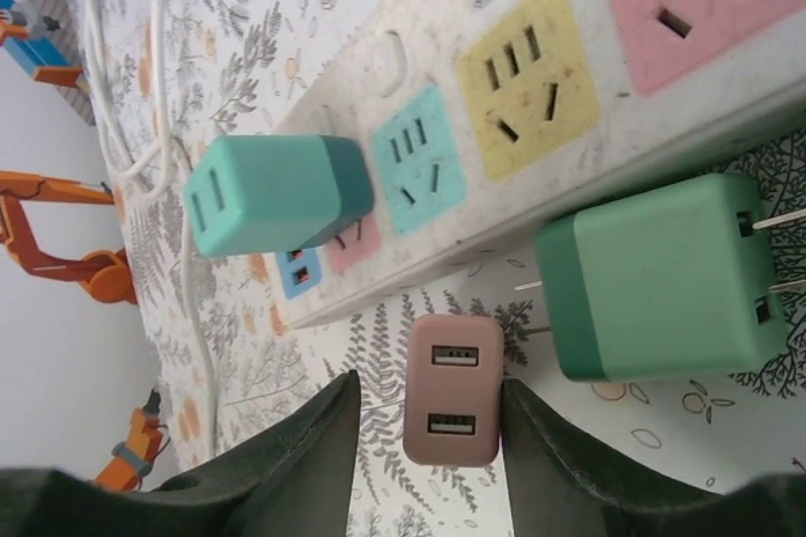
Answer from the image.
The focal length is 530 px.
> If the gripper closed right now aiming at the teal plug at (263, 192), on which side of the gripper, from the camera's view, would the teal plug be left behind, right or left? Answer in JSON.
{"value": "left"}
> Taking leftward in the camera view as positive, is the sideways position of the teal plug minus that of the gripper positive or negative? Answer in JSON.
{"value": "positive"}
> If the white power strip slid sideways at a constant speed, which way, right or left, would get it out of the photo sooner? Answer in JSON.
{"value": "right"}
